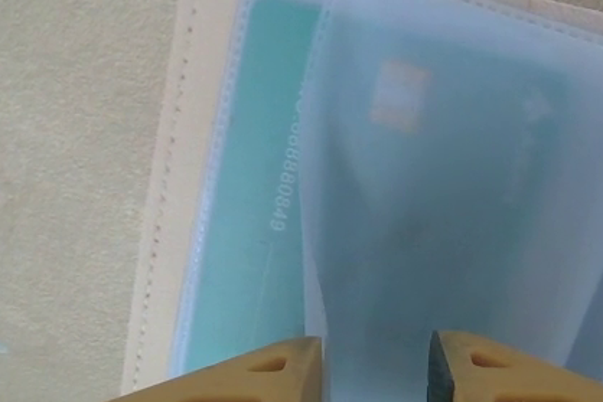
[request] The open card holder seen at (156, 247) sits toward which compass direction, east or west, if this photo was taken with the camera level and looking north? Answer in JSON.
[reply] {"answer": "west"}
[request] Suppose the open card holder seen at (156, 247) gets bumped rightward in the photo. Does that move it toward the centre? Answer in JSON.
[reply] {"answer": "yes"}
